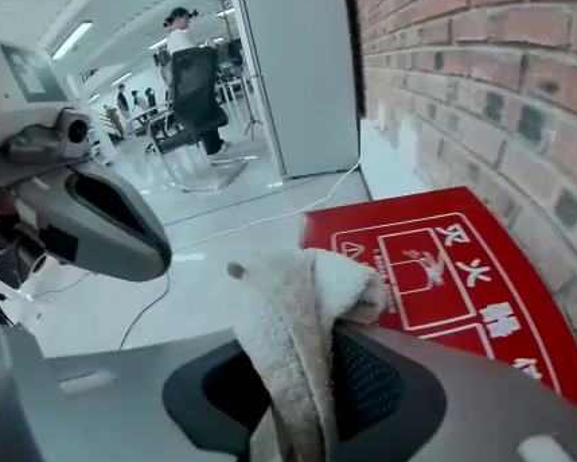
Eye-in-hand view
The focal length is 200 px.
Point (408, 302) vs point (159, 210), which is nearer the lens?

Point (408, 302).

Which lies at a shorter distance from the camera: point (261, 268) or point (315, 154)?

Point (261, 268).

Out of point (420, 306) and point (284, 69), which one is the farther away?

Point (284, 69).

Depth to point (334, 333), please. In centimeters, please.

9.3 centimeters.

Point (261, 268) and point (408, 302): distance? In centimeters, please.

10.0 centimeters.

